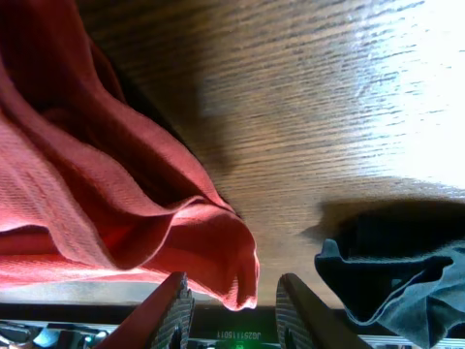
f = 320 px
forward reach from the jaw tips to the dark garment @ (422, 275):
3.7 centimeters
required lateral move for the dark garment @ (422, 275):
right
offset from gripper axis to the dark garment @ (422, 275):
right 8.6 centimeters; down 2.9 centimeters
